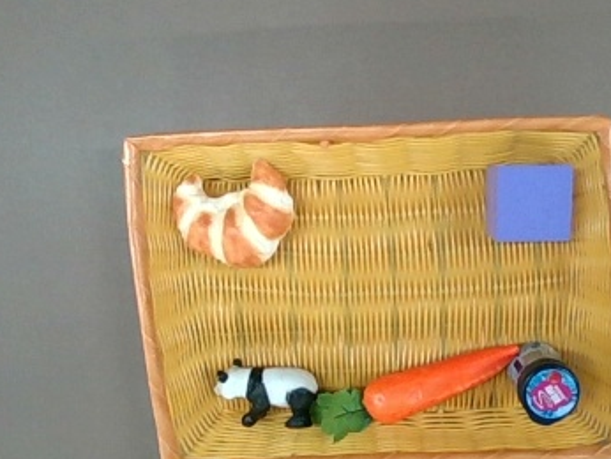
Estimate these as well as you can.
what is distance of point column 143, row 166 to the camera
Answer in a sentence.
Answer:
The camera sees point column 143, row 166 at a depth of 58.4 centimetres.
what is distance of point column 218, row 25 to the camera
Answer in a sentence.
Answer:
The camera sees point column 218, row 25 at a depth of 62.4 centimetres.
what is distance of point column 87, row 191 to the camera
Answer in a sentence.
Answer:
The camera sees point column 87, row 191 at a depth of 64.7 centimetres.
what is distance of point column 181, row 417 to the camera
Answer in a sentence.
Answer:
The camera sees point column 181, row 417 at a depth of 59.7 centimetres.
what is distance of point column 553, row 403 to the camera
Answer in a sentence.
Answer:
The camera sees point column 553, row 403 at a depth of 50.6 centimetres.
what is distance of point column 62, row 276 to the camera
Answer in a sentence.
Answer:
The camera sees point column 62, row 276 at a depth of 65.4 centimetres.
